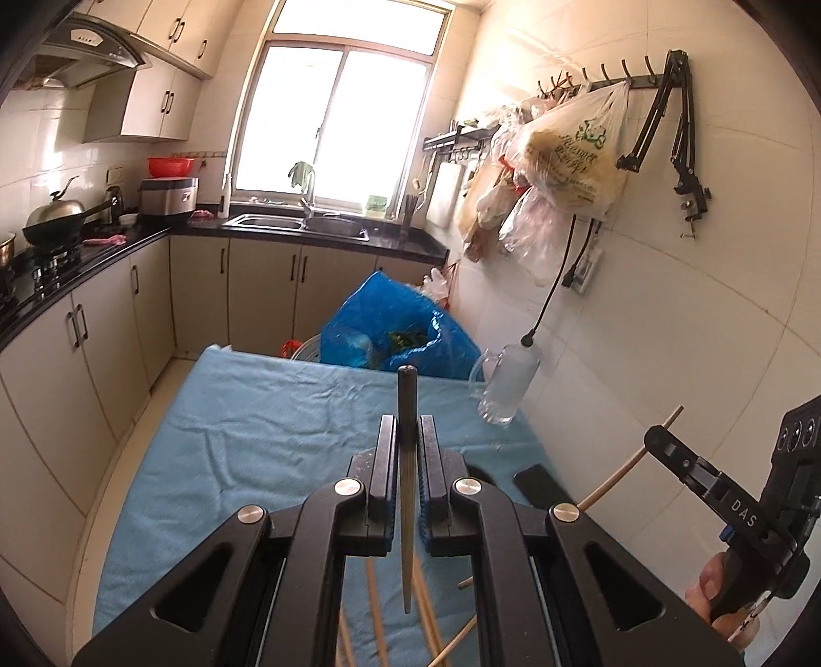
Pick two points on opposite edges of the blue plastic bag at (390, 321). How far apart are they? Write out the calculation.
Physical size ≈ 37.7 cm
Edge pixels: (335, 315), (464, 331)
Size in the image = √((464 - 335)² + (331 - 315)²) = 130 px
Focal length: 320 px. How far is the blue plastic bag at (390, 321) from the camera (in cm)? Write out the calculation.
Distance from the camera = focal length · physical size / size in the image = 320 · 37.7 / 130 = 92.8 cm
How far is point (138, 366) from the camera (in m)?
1.056
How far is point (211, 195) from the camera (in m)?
1.550
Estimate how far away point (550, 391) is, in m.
0.740
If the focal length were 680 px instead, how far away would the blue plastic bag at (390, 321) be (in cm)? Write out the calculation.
Distance from the camera = focal length · physical size / size in the image = 680 · 37.7 / 130 = 197.2 cm
